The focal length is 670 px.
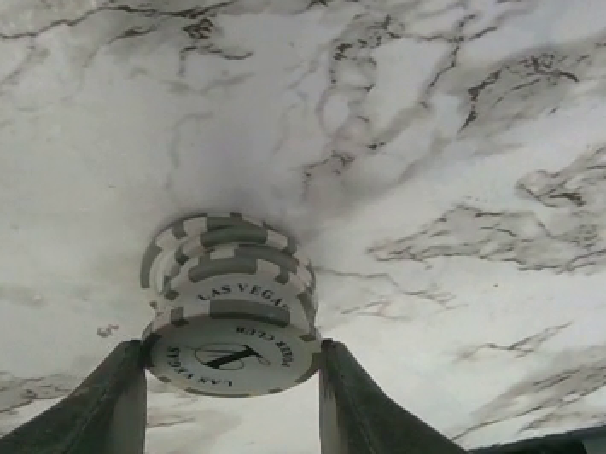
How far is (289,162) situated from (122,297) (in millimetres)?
64

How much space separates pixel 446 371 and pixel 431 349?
0.048ft

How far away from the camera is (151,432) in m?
0.229

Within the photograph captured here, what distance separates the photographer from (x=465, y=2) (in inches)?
5.56

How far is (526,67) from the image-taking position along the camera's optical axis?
152 mm

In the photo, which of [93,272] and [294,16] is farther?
[93,272]

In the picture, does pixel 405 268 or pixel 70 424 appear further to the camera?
pixel 405 268

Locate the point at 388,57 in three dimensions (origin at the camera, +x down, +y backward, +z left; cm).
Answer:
(-3.6, -14.7, -1.8)

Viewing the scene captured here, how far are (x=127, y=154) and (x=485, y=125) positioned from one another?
84mm

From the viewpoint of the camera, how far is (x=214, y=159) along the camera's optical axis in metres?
0.159

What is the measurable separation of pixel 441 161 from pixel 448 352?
0.076 meters

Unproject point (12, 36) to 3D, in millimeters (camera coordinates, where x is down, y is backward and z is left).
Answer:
(-39, -135, 59)

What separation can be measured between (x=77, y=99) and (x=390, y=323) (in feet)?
0.365

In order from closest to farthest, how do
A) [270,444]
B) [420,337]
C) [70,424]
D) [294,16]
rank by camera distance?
[70,424] → [294,16] → [420,337] → [270,444]

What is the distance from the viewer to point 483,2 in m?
0.141

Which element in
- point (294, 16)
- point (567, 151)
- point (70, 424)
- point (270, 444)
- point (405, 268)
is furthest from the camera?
point (270, 444)

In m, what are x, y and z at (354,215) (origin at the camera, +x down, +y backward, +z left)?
(-0.003, -0.175, -0.013)

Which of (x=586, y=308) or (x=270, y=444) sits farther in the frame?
(x=270, y=444)

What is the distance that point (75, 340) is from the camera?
0.195m

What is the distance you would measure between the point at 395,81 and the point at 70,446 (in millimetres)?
103

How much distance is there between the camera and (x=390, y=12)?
14.1cm

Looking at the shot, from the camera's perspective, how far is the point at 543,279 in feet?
0.649

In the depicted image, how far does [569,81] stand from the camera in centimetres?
15.6
